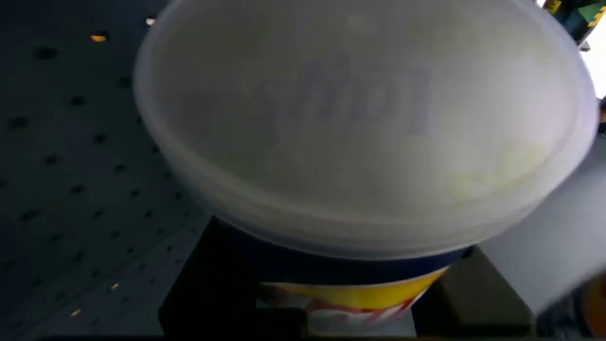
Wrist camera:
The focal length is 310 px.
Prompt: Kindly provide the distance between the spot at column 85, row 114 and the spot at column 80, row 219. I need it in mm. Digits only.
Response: 74

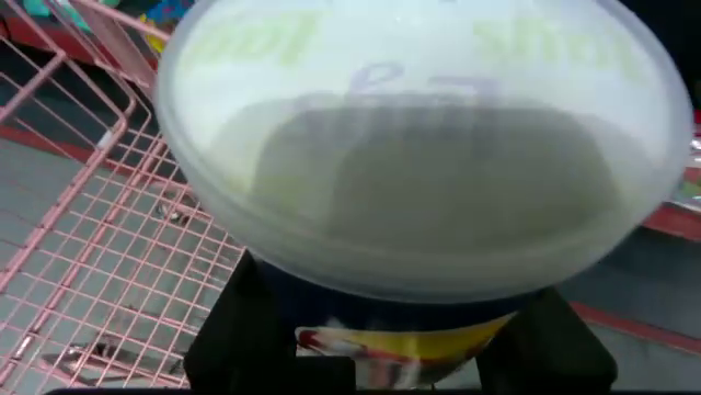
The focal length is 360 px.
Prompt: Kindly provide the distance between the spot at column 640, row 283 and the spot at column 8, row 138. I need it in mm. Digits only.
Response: 1805

